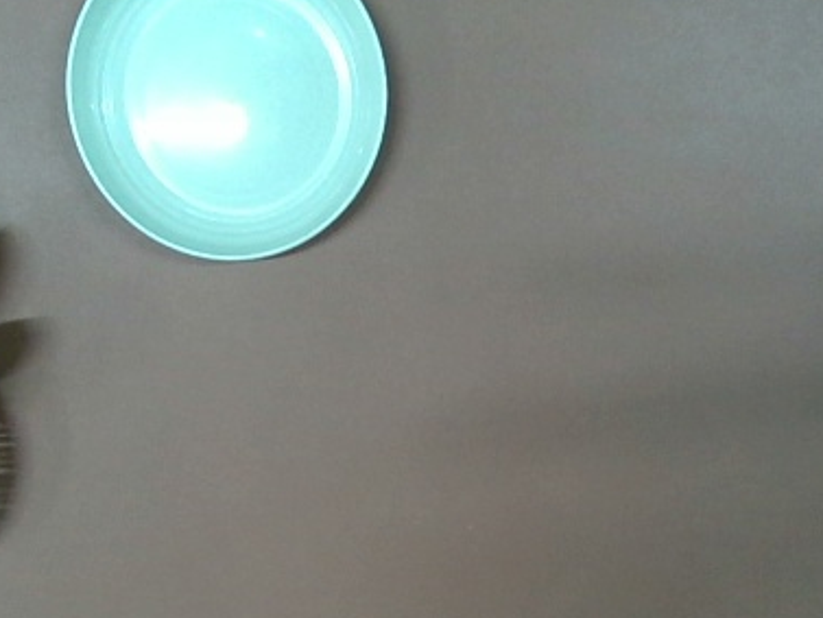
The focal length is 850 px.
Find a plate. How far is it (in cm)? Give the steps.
Location: (228, 88)
Endpoints: (68, 89), (387, 89)
Size in pixels = 387 − 68 = 319 px
Actual size ≈ 19.8 cm
Distance = focal length × actual size ÷ size in pixels = 850 × 19.8 ÷ 319 = 52.8 cm
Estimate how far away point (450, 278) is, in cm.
57.4
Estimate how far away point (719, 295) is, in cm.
57.8
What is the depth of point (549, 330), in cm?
58.4
